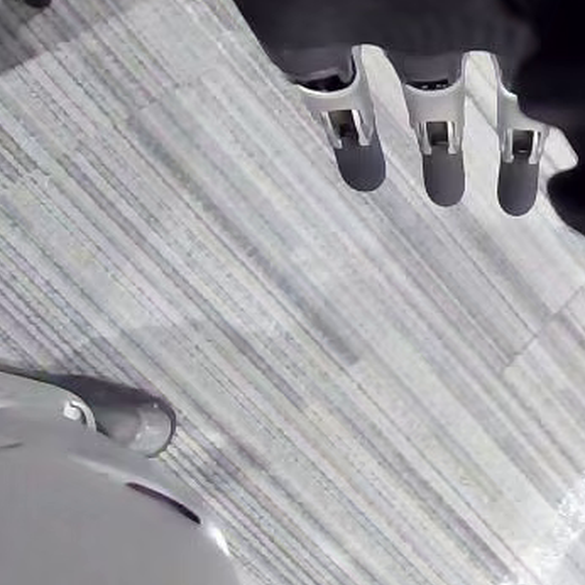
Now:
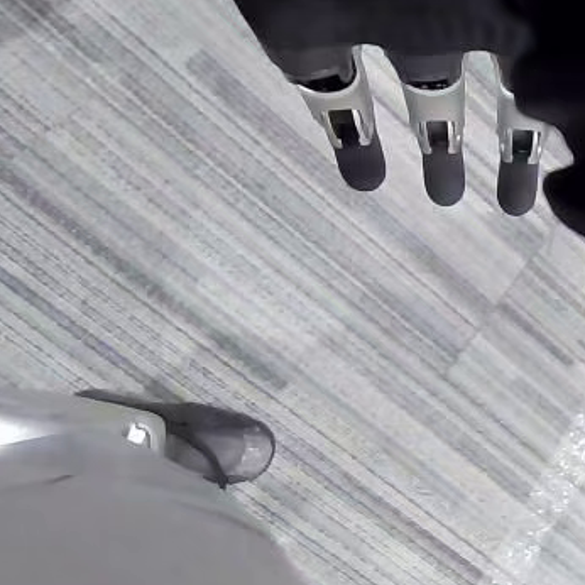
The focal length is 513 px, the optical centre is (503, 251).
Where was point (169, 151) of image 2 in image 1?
[284, 125]
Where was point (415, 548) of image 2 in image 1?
[451, 535]
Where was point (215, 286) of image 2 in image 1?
[307, 258]
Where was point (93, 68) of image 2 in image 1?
[227, 38]
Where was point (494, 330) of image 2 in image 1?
[550, 339]
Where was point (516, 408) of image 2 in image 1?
[560, 416]
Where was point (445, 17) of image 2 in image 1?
on the gripper
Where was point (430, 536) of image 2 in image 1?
[466, 526]
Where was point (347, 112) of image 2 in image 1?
on the gripper
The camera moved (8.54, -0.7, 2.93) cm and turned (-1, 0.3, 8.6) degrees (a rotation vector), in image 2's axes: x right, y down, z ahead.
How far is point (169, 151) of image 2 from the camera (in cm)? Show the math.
Match in image 1: (284, 125)
Lens distortion: small
With the camera's turn undone = (284, 125) rotated by (1, -0.3, -8.6) degrees = (263, 150)
Disparity in x = 263 - 169 = 94 px
Pixels from centre = 263 - 503 = -240 px
Depth = (focal length × move right - pixels from centre × move ahead) / disparity = (513 × 8.54 - (-240) × 2.93) / 94 = (4381.02 - (-703.2)) / 94 = 5084.22 / 94 = 54.1 cm
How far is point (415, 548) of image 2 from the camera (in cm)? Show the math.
Match in image 1: (451, 535)
Lens distortion: small
With the camera's turn undone = (451, 535) rotated by (1, -0.3, -8.6) degrees = (491, 528)
Disparity in x = 491 - 415 = 76 px
Pixels from centre = 491 - 503 = -12 px
Depth = (focal length × move right - pixels from centre × move ahead) / disparity = (513 × 8.54 - (-12) × 2.93) / 76 = (4381.02 - (-35.16)) / 76 = 4416.18 / 76 = 58.1 cm
